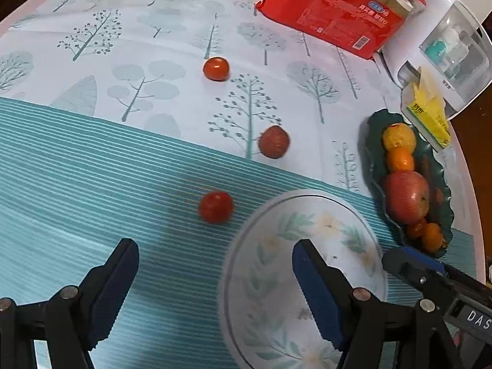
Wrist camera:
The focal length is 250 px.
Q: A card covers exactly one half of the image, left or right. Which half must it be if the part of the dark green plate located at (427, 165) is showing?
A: left
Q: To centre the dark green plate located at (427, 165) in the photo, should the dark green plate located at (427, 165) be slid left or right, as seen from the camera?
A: left
